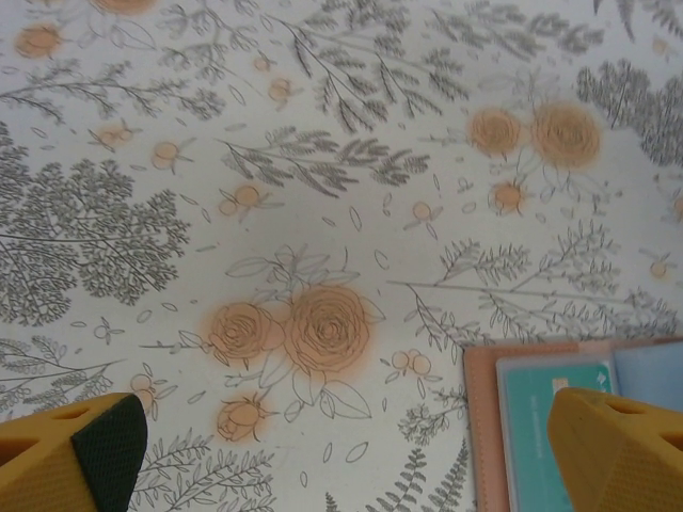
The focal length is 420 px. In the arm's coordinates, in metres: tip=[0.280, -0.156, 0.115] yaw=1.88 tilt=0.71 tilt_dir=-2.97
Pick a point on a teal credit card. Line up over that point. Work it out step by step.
Teal credit card: at (539, 491)
Going straight down, the gripper lands at: (320, 388)
Offset right in the image ~ 0.100 m
Offset up in the image ~ -0.048 m
Image right, in the arm's axes = (cos(yaw), sin(yaw)) = (cos(1.88), sin(1.88)) = (-0.304, 0.953)
Image up, in the arm's axes = (-sin(yaw), cos(yaw)) = (-0.953, -0.304)
Move = offset right * image right + offset up * image up = 0.100 * (-0.304, 0.953) + (-0.048) * (-0.953, -0.304) = (0.015, 0.110) m
Goal = tip + move = (0.280, -0.156) + (0.015, 0.110) = (0.295, -0.046) m
Length of the move = sqrt(0.015**2 + 0.110**2) = 0.111 m
Lined up before the move (within 0.02 m)? 0.111 >= 0.02, so no
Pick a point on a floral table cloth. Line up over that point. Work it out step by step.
Floral table cloth: at (273, 205)
Going straight down, the gripper lands at: (320, 388)
Offset right in the image ~ -0.023 m
Offset up in the image ~ 0.089 m
Image right, in the arm's axes = (cos(yaw), sin(yaw)) = (cos(1.88), sin(1.88)) = (-0.304, 0.953)
Image up, in the arm's axes = (-sin(yaw), cos(yaw)) = (-0.953, -0.304)
Move = offset right * image right + offset up * image up = -0.023 * (-0.304, 0.953) + 0.089 * (-0.953, -0.304) = (-0.078, -0.049) m
Goal = tip + move = (0.280, -0.156) + (-0.078, -0.049) = (0.202, -0.205) m
Length of the move = sqrt((-0.078)**2 + (-0.049)**2) = 0.092 m
Lined up before the move (within 0.02 m)? 0.092 >= 0.02, so no
